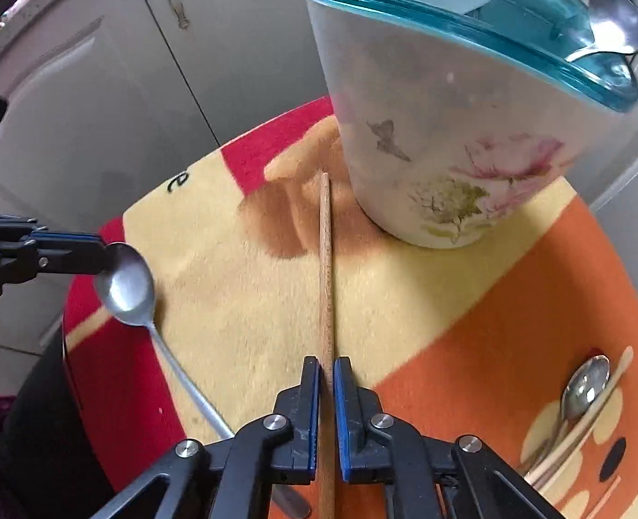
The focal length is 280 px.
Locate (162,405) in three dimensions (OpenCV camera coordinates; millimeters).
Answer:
(-84, 74, 118)

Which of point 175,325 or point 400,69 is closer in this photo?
point 400,69

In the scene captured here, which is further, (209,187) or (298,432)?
(209,187)

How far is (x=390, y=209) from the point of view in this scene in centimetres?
12.2

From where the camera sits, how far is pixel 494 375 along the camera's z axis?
0.360 feet

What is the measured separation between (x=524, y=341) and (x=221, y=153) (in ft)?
0.720

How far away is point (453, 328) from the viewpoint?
121 millimetres

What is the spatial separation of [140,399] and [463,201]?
0.183m

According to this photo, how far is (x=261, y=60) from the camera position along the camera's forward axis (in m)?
0.443

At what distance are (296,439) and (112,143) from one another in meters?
0.568

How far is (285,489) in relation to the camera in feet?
0.321

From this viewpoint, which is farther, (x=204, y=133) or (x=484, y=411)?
(x=204, y=133)

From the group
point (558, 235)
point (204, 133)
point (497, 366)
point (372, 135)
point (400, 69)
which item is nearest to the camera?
point (400, 69)

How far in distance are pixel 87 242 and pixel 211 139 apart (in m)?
0.496

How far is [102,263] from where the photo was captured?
13.0 cm

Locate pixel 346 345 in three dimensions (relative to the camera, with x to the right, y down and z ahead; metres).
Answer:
(0.013, 0.039, 0.124)

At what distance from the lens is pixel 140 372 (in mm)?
126

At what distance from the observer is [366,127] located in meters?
0.089

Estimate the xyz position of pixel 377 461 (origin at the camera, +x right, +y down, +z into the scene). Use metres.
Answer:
(0.015, 0.052, 0.059)

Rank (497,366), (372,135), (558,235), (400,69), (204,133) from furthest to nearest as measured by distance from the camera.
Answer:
(204,133)
(558,235)
(497,366)
(372,135)
(400,69)

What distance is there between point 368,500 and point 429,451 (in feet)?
0.230

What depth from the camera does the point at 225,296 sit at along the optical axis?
5.44 inches

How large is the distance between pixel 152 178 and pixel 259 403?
578mm
